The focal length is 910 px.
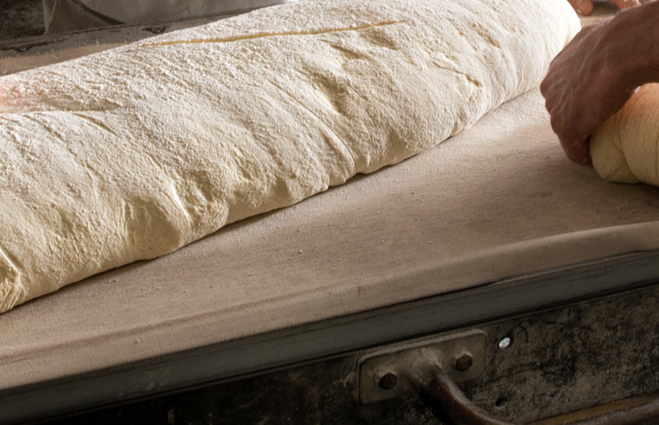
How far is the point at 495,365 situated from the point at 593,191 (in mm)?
364

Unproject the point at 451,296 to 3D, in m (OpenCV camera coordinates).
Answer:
(0.13, 0.09, 1.01)

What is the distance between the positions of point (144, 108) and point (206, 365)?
17.8 inches

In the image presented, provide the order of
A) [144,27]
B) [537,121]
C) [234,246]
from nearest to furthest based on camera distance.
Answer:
[234,246] → [537,121] → [144,27]

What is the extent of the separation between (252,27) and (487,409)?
73 cm

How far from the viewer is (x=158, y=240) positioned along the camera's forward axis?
1.15m

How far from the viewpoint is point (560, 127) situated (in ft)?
4.29

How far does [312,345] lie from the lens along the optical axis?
0.95 meters

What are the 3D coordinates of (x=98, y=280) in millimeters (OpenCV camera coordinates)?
(-281, 82, 1139)

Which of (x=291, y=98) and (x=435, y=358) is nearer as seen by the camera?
(x=435, y=358)

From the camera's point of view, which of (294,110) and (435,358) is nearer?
(435,358)

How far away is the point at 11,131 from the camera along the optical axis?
119cm

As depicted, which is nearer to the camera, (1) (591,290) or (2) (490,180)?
(1) (591,290)

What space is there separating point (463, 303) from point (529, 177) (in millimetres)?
366

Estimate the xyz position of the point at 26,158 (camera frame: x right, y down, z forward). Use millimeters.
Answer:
(-375, -68, 1148)

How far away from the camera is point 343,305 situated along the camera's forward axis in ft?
3.28

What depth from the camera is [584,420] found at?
3.19 ft

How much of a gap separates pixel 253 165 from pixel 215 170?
5cm

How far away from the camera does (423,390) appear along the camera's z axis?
960 mm

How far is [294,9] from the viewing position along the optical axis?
5.06ft

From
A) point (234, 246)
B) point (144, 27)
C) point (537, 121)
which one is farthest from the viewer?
point (144, 27)

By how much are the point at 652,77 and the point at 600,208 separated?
7.4 inches

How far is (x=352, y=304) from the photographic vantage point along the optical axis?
1002 millimetres
